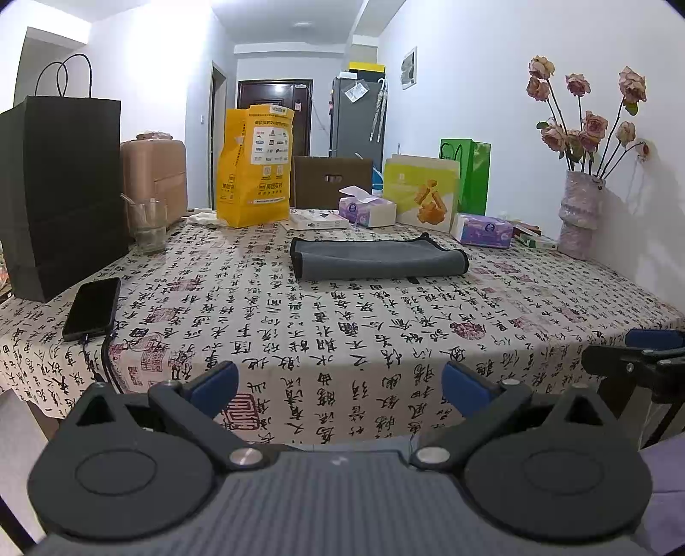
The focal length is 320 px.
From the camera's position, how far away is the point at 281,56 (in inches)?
156.64

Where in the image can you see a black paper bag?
(60, 193)

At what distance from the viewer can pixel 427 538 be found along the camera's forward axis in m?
0.04

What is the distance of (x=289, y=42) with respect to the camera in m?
3.69

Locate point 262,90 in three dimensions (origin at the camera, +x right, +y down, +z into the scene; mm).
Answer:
(-1230, -3053, 4244)

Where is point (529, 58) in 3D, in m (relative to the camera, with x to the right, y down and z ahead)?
(0.753, -0.906, 0.869)

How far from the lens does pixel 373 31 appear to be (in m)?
2.92

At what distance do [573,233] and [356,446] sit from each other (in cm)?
79.1

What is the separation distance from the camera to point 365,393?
30.4 centimetres

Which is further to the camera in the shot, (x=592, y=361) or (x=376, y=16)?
(x=376, y=16)

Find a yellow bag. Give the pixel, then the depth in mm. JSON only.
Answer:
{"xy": [255, 167], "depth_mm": 706}

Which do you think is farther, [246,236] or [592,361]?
[246,236]

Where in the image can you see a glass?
(148, 225)

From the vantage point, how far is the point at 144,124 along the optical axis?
2.34 meters

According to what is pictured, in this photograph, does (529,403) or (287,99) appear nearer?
(529,403)

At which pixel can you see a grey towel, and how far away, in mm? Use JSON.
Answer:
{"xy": [379, 260], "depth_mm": 532}

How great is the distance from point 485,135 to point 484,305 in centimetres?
126.3

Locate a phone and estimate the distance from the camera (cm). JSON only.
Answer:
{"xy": [92, 308], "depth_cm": 32.5}

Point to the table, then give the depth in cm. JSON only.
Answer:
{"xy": [343, 325], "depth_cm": 36.1}

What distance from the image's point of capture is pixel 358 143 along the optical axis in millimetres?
3194

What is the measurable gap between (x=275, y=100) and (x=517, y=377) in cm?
516.6

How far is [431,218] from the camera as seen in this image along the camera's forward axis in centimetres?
82.9

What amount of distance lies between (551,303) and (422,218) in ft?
1.55
